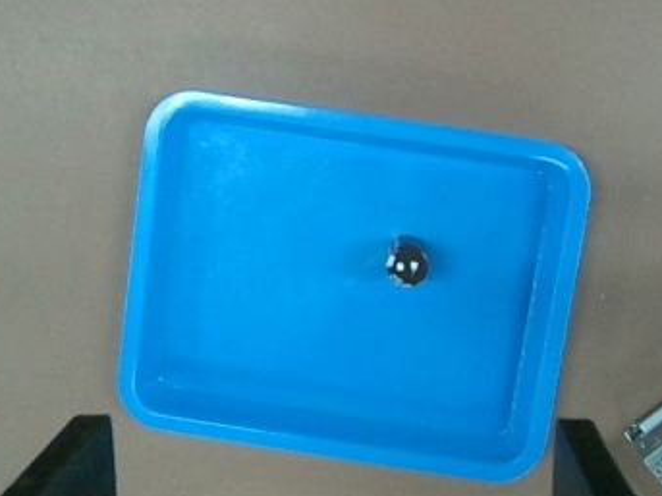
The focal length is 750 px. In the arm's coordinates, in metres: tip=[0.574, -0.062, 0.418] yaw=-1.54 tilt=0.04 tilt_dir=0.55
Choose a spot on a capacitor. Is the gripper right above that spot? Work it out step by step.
Capacitor: at (406, 265)
Where the gripper would land: (378, 227)
Error right in the picture ~ 0.020 m
Error up in the picture ~ -0.022 m
Picture right, in the arm's axes = (cos(yaw), sin(yaw)) = (cos(-1.54), sin(-1.54)) = (0.031, -1.000)
Picture up, in the arm's axes = (-sin(yaw), cos(yaw)) = (1.000, 0.031)
Move = error right * picture right + error up * picture up = 0.020 * (0.031, -1.000) + (-0.022) * (1.000, 0.031) = (-0.021, -0.021) m
Target = tip + move = (0.574, -0.062) + (-0.021, -0.021) = (0.553, -0.083) m
Length of the move = sqrt((-0.021)**2 + (-0.021)**2) = 0.030 m
Lined up (within 0.02 m)? 0.030 >= 0.02, so no
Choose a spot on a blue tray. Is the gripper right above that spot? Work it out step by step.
Blue tray: at (222, 284)
Where the gripper would land: (378, 227)
Error right in the picture ~ -0.125 m
Error up in the picture ~ -0.044 m
Picture right, in the arm's axes = (cos(yaw), sin(yaw)) = (cos(-1.54), sin(-1.54)) = (0.031, -1.000)
Picture up, in the arm's axes = (-sin(yaw), cos(yaw)) = (1.000, 0.031)
Move = error right * picture right + error up * picture up = -0.125 * (0.031, -1.000) + (-0.044) * (1.000, 0.031) = (-0.048, 0.124) m
Target = tip + move = (0.574, -0.062) + (-0.048, 0.124) = (0.526, 0.062) m
Length of the move = sqrt((-0.048)**2 + 0.124**2) = 0.133 m
Lined up (within 0.02 m)? 0.133 >= 0.02, so no
